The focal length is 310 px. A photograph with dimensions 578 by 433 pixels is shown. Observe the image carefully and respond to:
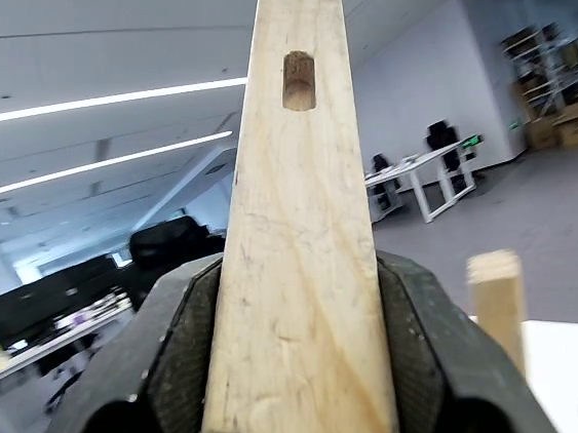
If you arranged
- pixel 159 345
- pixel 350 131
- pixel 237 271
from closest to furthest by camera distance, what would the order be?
pixel 159 345
pixel 237 271
pixel 350 131

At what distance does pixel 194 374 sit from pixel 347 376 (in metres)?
0.032

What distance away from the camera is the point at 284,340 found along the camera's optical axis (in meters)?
0.067

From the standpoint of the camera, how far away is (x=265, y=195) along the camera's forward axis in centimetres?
8.7

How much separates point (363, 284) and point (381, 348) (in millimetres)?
15

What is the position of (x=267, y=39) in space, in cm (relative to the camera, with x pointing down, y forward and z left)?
(-6.0, 11.3, 0.7)

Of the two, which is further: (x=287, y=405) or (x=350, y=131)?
(x=350, y=131)

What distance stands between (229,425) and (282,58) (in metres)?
0.105

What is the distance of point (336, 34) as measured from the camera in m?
0.115

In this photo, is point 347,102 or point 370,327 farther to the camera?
point 347,102

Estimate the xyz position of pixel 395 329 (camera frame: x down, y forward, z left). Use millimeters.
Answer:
(25, 65, -23)

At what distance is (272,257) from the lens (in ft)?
0.256

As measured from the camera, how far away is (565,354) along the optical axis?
33.7cm

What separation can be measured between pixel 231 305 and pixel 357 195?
45 millimetres

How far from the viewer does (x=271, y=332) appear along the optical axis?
0.068 m

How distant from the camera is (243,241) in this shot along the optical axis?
3.16 inches

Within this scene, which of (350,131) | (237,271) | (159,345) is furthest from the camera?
(350,131)

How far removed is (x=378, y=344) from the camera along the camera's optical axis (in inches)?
2.63

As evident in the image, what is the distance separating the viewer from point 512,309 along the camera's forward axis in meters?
0.135

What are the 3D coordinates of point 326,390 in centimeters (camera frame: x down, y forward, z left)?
(3.6, 6.2, -0.8)

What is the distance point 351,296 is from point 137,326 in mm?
46

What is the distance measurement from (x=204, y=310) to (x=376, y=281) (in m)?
0.041
